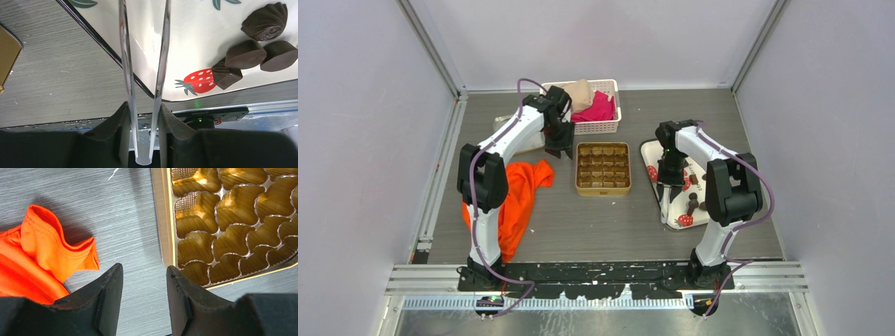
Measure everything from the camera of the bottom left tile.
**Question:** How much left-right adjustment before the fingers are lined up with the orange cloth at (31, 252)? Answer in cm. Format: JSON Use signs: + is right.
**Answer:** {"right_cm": -12.7}

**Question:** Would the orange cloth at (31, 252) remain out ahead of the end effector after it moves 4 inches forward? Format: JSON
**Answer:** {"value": false}

